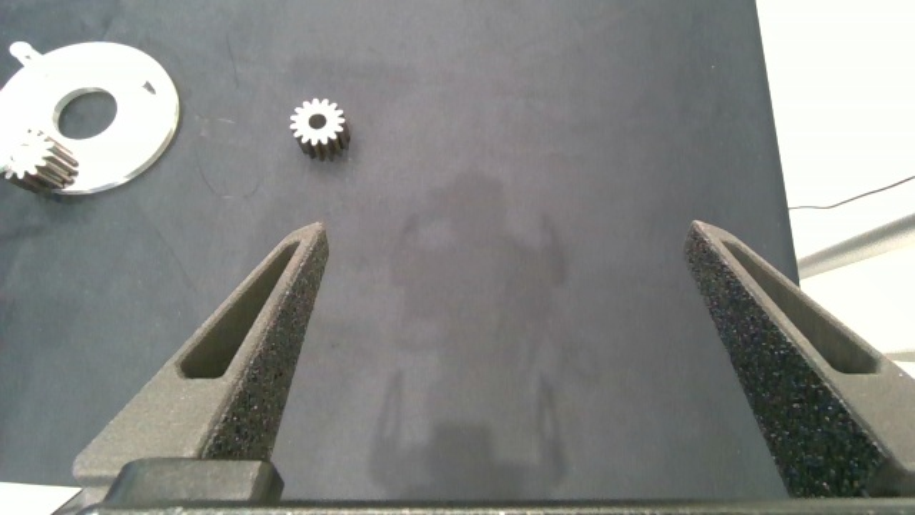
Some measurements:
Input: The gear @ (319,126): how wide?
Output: About 4.0 centimetres
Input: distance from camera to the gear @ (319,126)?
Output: About 37.4 centimetres
